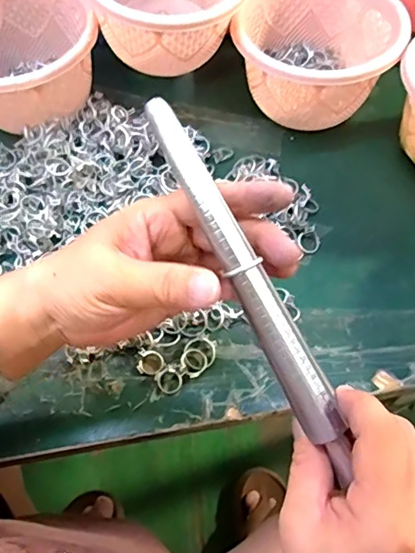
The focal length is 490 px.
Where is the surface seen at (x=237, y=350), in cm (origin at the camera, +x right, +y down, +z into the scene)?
(2.2, 5.5, 36.9)

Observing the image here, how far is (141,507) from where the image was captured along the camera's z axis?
0.99m

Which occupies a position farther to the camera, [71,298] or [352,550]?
[71,298]

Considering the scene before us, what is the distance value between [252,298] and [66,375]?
0.19m

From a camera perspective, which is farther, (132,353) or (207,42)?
(207,42)

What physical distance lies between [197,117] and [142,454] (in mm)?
761

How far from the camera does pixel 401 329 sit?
14.72 inches

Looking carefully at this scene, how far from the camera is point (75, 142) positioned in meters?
0.46

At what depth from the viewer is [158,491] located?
999mm

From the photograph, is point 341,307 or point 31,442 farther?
point 341,307

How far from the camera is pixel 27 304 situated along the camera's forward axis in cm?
25.2

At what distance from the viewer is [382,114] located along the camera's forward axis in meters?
0.49

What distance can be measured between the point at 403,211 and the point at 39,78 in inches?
12.76

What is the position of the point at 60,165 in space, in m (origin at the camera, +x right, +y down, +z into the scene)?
(-0.130, -0.098, 0.436)

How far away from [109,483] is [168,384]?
2.509ft

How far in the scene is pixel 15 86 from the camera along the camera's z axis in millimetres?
397

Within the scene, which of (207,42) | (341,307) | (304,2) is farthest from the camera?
(304,2)

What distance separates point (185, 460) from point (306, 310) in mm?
730

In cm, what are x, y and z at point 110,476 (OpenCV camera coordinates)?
(-20.1, 41.5, 101.7)

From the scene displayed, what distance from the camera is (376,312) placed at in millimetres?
382

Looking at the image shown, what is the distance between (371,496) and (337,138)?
1.164 ft

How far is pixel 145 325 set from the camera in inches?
11.02

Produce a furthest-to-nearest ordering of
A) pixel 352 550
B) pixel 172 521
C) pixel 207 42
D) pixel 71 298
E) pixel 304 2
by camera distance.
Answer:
pixel 172 521 → pixel 304 2 → pixel 207 42 → pixel 71 298 → pixel 352 550
